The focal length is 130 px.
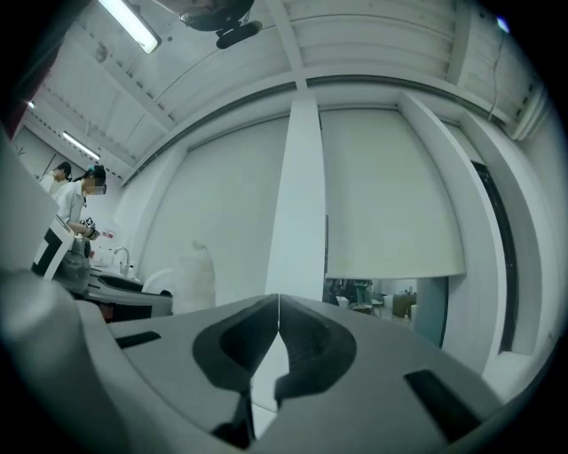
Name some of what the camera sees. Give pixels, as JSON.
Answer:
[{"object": "duster", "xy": [193, 274]}]

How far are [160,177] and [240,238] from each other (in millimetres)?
1467

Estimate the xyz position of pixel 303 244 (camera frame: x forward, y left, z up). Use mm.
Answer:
(474, -85, -49)

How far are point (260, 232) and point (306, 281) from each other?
393mm

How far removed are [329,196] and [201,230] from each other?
874 mm

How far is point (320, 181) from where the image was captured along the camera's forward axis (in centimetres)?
53.8

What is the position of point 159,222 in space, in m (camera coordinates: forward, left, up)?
(1.163, 1.323, 0.095)

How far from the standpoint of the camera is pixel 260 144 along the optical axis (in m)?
1.019

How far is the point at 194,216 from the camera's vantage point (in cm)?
96.0

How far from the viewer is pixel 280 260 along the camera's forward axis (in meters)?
0.481

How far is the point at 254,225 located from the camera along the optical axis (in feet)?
2.475

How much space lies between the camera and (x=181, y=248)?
0.899m

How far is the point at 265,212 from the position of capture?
76.1 cm

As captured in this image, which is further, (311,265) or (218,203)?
(218,203)

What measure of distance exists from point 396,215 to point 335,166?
17.22 inches

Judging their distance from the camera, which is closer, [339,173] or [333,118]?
[339,173]

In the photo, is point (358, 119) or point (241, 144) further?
point (241, 144)

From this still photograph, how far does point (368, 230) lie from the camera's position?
55.7 cm
